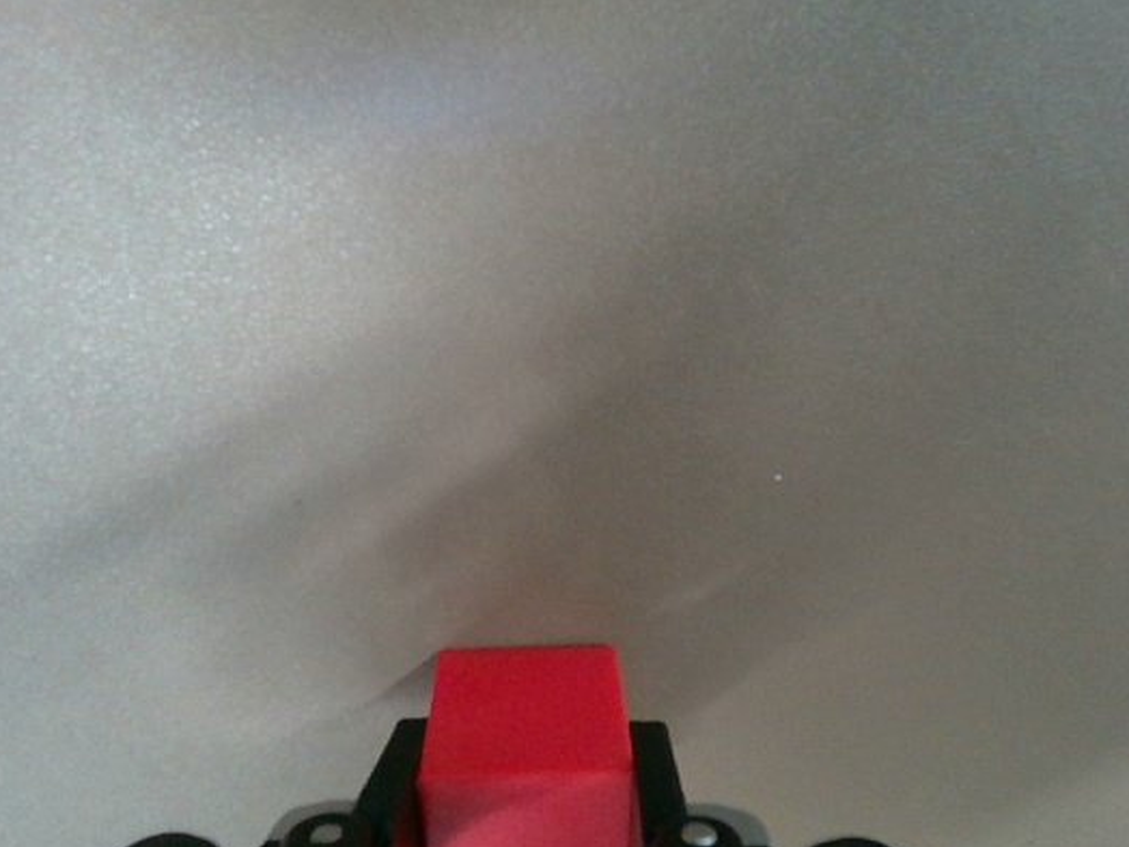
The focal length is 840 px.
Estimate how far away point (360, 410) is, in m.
0.140
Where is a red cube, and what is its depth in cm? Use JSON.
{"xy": [531, 779], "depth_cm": 13.9}
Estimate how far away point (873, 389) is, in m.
0.148
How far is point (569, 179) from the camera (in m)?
0.128
